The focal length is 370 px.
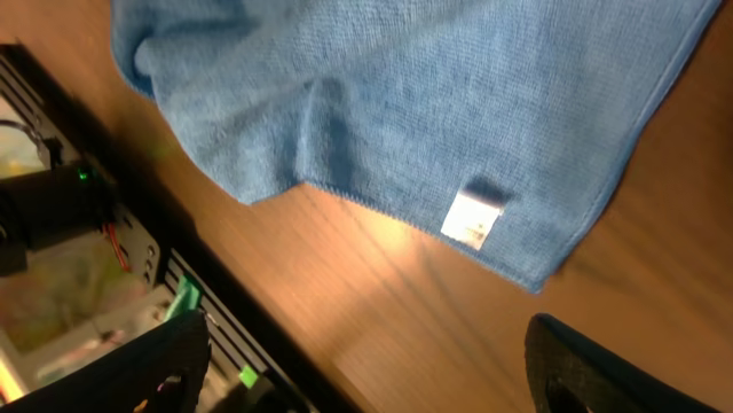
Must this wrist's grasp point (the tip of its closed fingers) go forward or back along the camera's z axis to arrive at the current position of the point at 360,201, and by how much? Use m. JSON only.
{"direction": "forward", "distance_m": 0.101}

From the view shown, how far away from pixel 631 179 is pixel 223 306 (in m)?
0.28

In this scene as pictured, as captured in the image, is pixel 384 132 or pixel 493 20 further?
pixel 384 132

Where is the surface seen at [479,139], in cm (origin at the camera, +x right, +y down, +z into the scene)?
(5.2, -2.9, 16.5)

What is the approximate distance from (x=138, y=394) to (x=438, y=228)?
148 millimetres

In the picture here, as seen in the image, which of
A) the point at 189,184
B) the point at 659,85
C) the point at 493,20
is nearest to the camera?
the point at 659,85

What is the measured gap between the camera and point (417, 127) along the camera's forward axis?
0.18 m

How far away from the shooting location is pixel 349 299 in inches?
9.45

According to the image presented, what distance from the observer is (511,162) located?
16.1 centimetres

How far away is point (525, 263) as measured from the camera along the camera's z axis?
0.17m

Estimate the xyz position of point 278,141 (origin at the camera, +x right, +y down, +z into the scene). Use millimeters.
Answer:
(-48, -36, 210)

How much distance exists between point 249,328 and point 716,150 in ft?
0.95

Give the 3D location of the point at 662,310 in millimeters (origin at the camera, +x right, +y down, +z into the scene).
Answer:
(120, 42, 147)

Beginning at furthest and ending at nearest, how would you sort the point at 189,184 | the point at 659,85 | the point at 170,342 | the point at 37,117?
1. the point at 37,117
2. the point at 189,184
3. the point at 659,85
4. the point at 170,342

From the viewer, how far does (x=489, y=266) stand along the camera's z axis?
178mm

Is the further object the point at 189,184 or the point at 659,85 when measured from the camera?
the point at 189,184

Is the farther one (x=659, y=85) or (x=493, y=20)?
(x=493, y=20)

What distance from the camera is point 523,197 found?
0.16 metres

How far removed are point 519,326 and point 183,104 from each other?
207 millimetres

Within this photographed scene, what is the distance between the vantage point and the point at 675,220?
0.446ft

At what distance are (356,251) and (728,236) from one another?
16.4 cm

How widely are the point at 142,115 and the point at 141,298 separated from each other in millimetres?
167

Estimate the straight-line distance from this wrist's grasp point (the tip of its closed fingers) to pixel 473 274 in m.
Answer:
0.11

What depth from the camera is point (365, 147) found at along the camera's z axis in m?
0.20

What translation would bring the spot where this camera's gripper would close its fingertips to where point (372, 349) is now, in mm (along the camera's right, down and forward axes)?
(7, 60, 148)

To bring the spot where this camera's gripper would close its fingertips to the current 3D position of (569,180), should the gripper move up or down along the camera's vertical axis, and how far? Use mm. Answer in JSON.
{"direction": "up", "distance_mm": 45}

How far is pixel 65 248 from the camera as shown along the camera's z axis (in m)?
0.31
